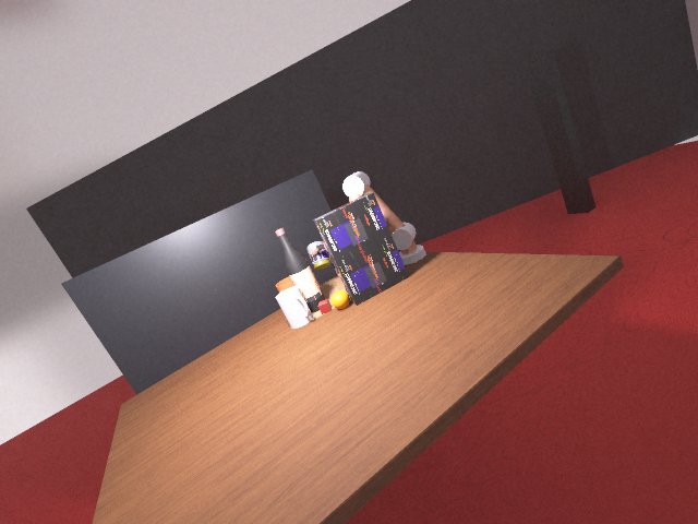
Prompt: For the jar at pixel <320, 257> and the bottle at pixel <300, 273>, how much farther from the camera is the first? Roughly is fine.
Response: Roughly 0.2m farther from the camera.

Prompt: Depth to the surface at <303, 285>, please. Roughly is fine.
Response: Its depth is about 1.3m.

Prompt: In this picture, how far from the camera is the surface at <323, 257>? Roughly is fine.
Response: Looks like 1.4m.

